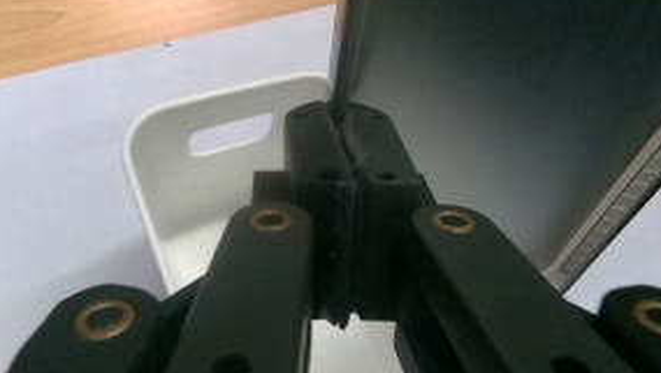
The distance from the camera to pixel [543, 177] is 0.165 m.
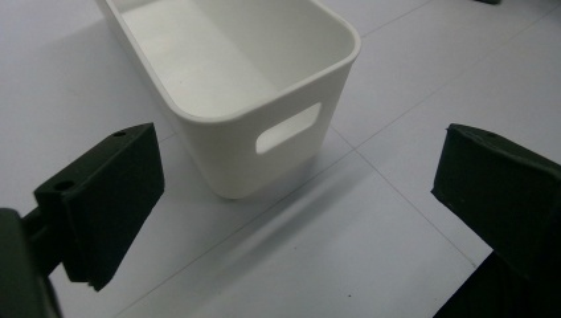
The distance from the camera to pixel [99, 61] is 0.262 m.
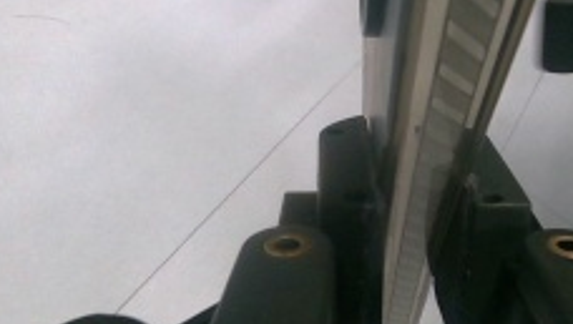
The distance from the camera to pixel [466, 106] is 0.071 m.
